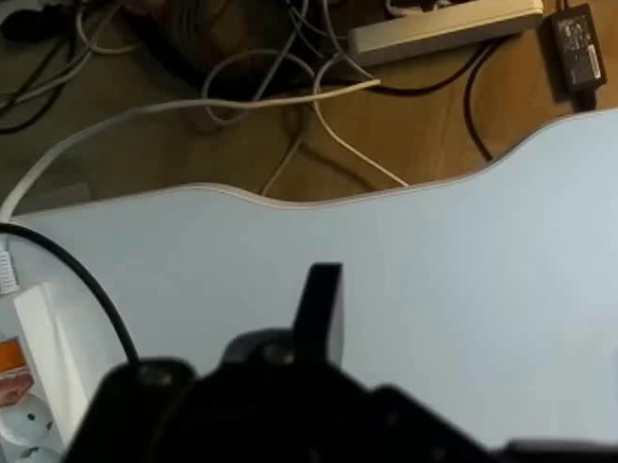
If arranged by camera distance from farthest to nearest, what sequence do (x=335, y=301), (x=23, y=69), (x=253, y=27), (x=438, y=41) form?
(x=23, y=69), (x=253, y=27), (x=438, y=41), (x=335, y=301)

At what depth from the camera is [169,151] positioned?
1249 mm

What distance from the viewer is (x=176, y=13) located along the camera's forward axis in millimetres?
1198

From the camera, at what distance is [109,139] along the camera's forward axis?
126.0 cm

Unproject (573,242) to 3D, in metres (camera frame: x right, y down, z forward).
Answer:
(0.185, 0.008, 0.466)

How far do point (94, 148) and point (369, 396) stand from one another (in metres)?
1.241

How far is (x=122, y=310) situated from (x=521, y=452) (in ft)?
1.514

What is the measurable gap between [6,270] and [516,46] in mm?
905

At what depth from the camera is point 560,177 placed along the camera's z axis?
46.0 centimetres

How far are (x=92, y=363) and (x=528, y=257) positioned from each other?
327 mm

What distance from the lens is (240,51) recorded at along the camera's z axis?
119.0cm

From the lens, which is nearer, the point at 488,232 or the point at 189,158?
the point at 488,232

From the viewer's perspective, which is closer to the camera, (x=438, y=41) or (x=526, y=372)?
(x=526, y=372)

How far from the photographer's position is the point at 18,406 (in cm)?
50.9

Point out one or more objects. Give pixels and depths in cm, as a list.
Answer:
- adapter (24, 416): 51.4 cm
- orange switch (7, 357): 50.7 cm
- desk (456, 249): 48.0 cm

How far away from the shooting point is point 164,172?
1.258m

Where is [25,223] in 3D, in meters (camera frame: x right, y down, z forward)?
(-0.198, -0.006, 0.522)

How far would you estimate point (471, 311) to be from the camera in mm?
486
